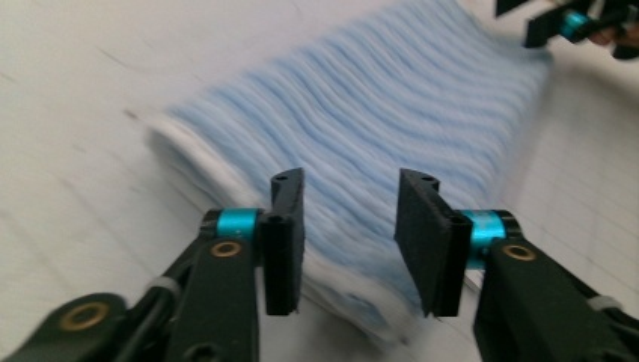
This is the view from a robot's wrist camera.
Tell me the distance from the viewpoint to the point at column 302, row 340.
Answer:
About 10.9 cm.
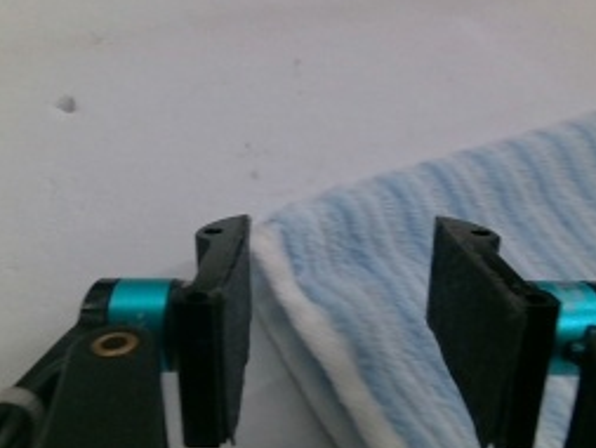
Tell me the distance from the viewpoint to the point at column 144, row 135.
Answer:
About 15.1 cm.
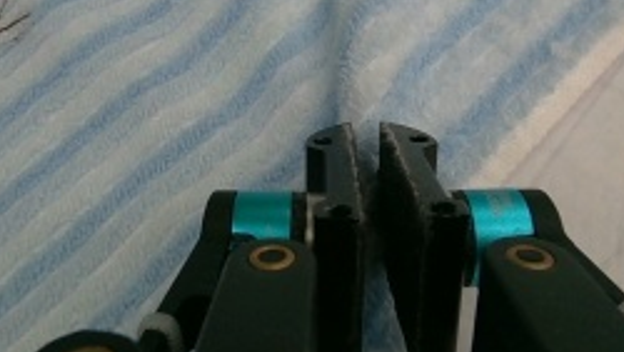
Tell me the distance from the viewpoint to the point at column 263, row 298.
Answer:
About 6.1 cm.
